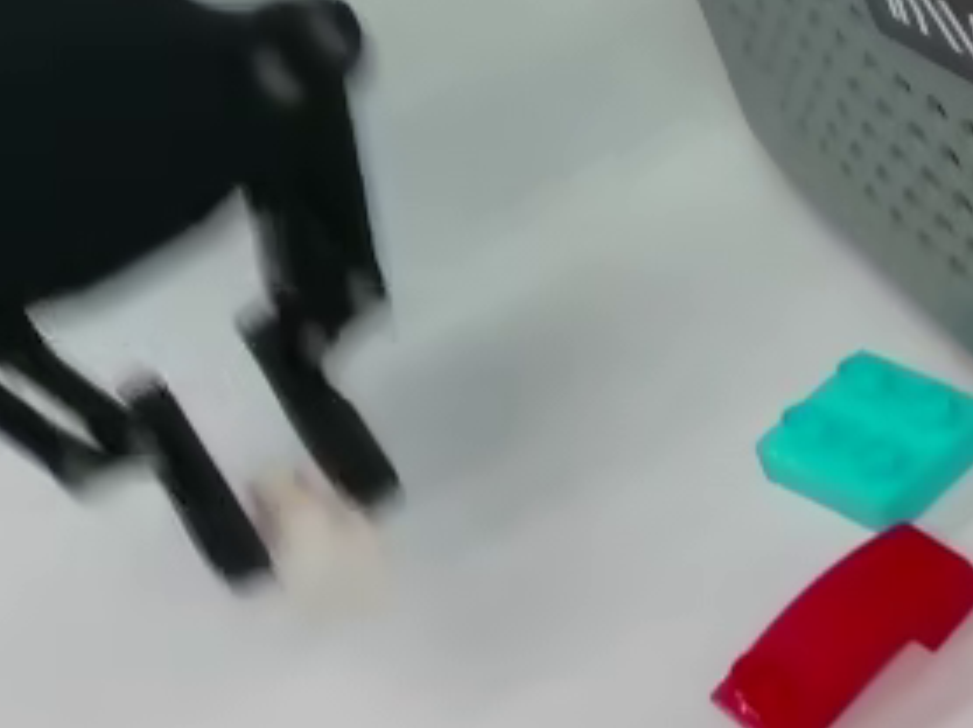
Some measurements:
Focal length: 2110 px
- Confirm or deny: the teal block is wider than 8 cm.
- no
- Report the depth value at the teal block. No need to be exact.
- roughly 39 cm
